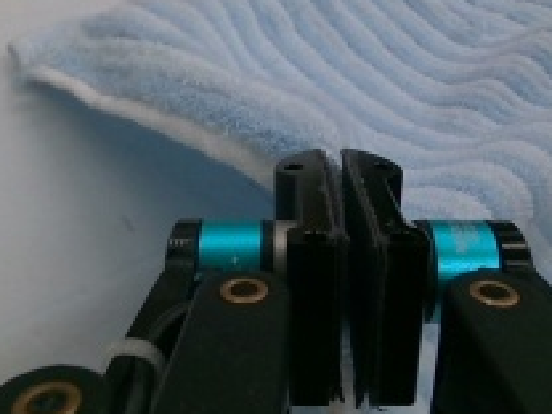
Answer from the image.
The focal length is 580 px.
Query: From this vantage point, how far off is pixel (417, 245) (m)?
Result: about 0.076 m
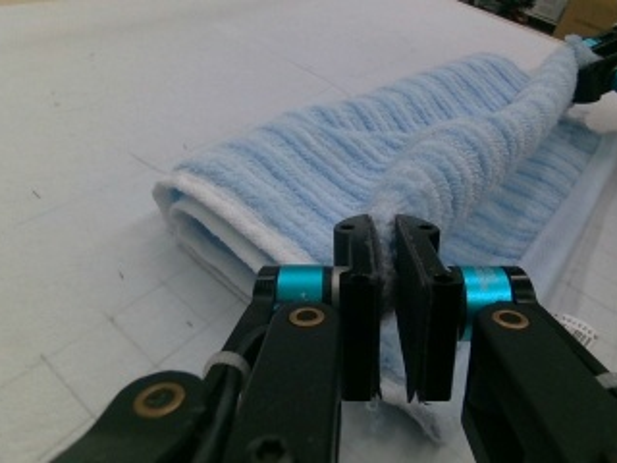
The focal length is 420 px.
Query: From this vantage point, how far off is pixel (457, 272) (m)?
Result: about 0.077 m
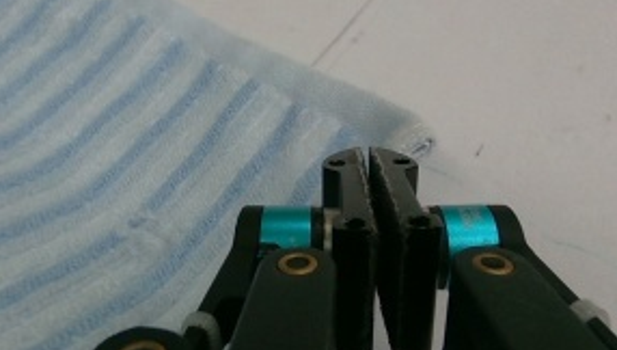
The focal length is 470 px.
Query: From this vantage point, how far off is pixel (328, 22) (m)?
Result: about 0.158 m
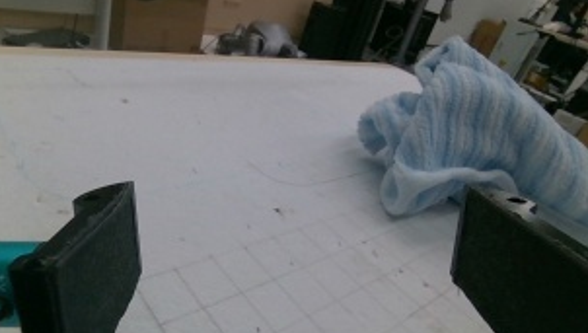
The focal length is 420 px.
Query: From this vantage point, how far off is pixel (63, 300) (m)?
Result: about 0.058 m
